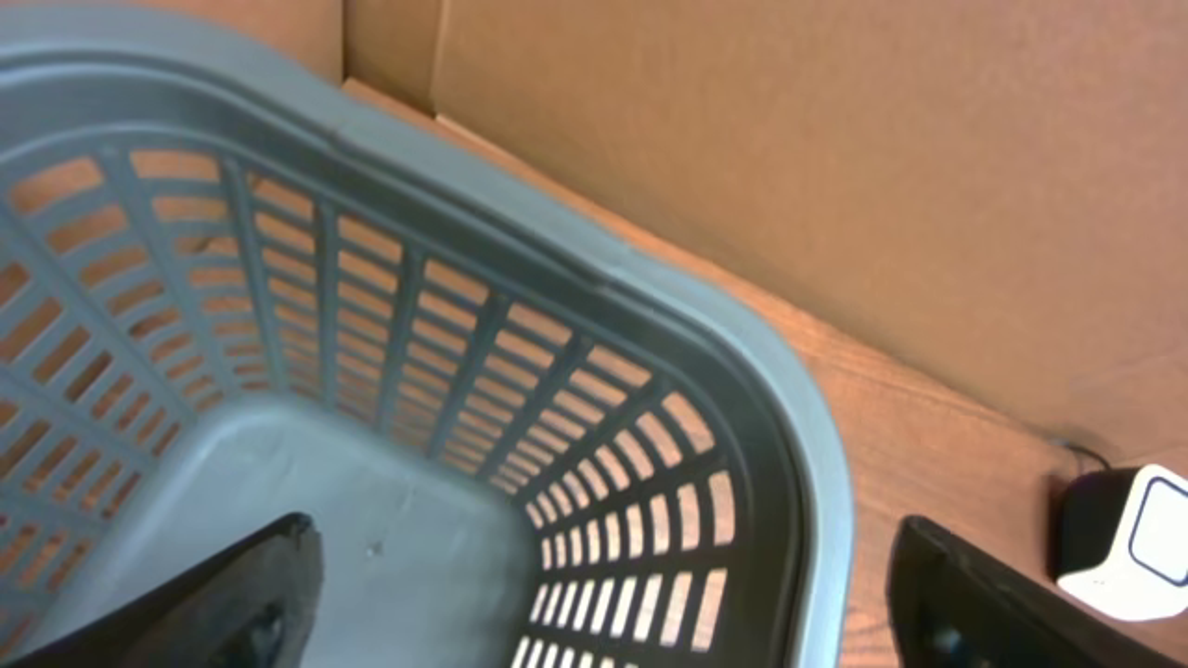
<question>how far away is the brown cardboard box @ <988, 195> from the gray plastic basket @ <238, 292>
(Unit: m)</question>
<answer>0.505</answer>
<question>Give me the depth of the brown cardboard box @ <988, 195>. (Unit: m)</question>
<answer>0.456</answer>
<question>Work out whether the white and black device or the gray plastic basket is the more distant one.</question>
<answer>white and black device</answer>
